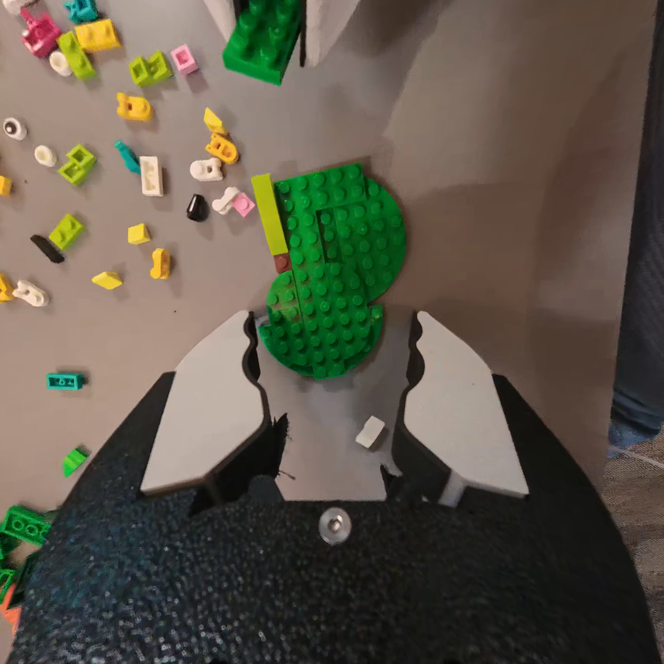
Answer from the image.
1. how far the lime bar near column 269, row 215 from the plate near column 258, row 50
About 0.054 m
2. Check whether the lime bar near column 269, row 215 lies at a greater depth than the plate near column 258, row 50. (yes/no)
Yes
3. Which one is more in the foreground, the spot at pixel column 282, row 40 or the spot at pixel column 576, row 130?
The spot at pixel column 282, row 40
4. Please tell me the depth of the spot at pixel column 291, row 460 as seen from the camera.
About 0.158 m
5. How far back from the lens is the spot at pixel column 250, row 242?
About 0.139 m
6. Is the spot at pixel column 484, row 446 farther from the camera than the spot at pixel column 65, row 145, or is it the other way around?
The spot at pixel column 65, row 145
